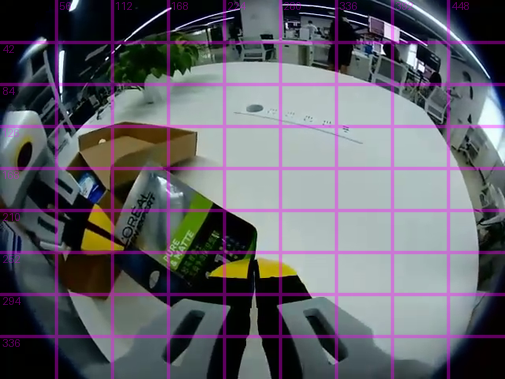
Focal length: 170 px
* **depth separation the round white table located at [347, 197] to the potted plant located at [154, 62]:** 17.3 centimeters
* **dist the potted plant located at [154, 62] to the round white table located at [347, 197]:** 66.5 centimeters
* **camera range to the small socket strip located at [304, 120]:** 32.1 centimeters
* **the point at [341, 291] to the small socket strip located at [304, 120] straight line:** 31.4 centimeters
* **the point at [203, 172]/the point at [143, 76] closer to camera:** The point at [203, 172]
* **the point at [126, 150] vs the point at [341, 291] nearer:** The point at [341, 291]
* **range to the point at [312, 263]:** 15.9 centimeters
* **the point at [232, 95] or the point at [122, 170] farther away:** The point at [232, 95]
